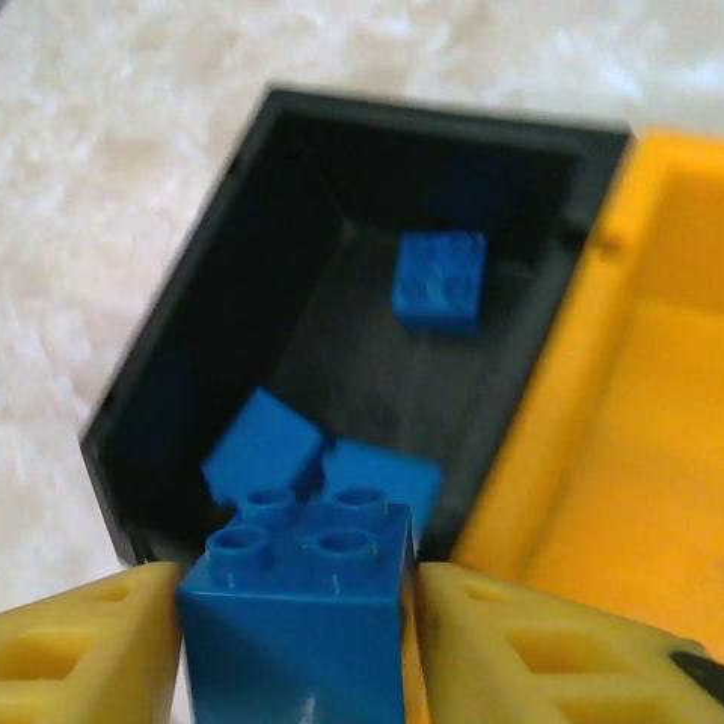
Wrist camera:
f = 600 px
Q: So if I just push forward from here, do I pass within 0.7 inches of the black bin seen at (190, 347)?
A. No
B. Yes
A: A. No
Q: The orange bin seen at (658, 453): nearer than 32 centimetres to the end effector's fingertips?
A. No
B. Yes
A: B. Yes
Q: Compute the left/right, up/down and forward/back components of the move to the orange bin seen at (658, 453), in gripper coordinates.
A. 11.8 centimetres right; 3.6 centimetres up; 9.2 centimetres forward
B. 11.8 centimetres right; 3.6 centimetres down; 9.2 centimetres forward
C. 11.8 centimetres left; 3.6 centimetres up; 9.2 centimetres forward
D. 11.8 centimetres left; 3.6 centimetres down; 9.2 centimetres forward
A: B. 11.8 centimetres right; 3.6 centimetres down; 9.2 centimetres forward
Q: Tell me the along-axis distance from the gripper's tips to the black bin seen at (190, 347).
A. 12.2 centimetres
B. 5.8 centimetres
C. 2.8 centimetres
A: A. 12.2 centimetres
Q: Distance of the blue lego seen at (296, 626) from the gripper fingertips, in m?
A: 0.009 metres
